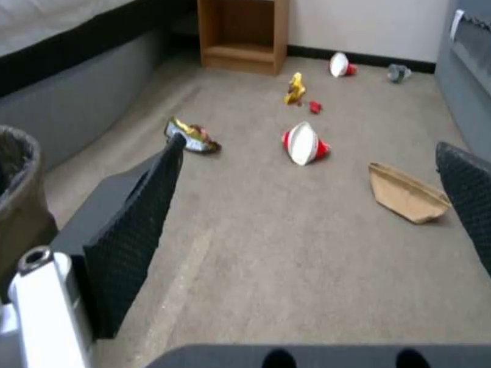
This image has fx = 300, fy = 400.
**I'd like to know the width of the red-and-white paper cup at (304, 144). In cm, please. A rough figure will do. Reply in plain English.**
I'd estimate 10 centimetres.

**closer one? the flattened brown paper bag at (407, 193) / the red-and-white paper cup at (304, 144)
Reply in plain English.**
The closer one is the flattened brown paper bag.

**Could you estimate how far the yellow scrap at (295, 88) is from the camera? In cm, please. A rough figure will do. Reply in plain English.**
Around 126 centimetres.

